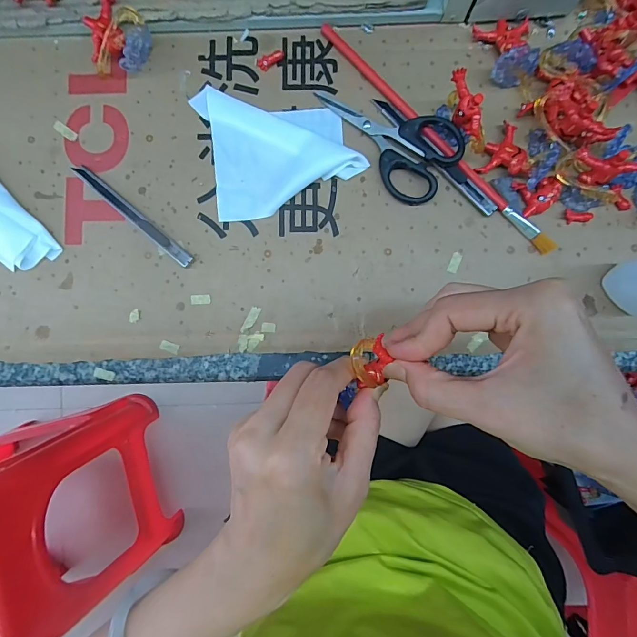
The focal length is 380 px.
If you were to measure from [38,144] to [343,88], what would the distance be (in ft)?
0.861

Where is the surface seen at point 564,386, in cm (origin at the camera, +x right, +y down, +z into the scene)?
(10.0, 2.8, 15.4)

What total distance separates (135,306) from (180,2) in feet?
0.824

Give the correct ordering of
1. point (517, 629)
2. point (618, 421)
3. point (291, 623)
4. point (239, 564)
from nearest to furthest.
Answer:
point (618, 421) → point (239, 564) → point (291, 623) → point (517, 629)

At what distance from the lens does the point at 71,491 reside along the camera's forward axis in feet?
3.657

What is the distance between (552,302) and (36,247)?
1.195 ft

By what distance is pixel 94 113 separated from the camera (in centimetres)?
32.2

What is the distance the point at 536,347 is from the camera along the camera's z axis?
157 millimetres

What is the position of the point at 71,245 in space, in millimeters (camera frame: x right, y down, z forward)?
(-206, -61, 316)

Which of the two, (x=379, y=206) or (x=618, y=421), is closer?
(x=618, y=421)

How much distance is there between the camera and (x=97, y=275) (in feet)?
1.032

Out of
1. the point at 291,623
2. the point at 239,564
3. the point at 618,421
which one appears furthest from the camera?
the point at 291,623

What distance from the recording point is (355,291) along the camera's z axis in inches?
12.27

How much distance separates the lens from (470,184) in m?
0.311

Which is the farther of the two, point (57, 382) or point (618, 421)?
point (57, 382)

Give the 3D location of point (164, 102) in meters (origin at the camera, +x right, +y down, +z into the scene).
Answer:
(-0.131, -0.183, 0.322)

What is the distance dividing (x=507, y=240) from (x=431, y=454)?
238mm

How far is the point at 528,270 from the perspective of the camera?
0.313 meters

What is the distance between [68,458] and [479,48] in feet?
2.962

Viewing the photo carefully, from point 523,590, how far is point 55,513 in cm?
124.1

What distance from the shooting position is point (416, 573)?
0.309 m

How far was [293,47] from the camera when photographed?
0.324 m

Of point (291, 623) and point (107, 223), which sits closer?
point (291, 623)
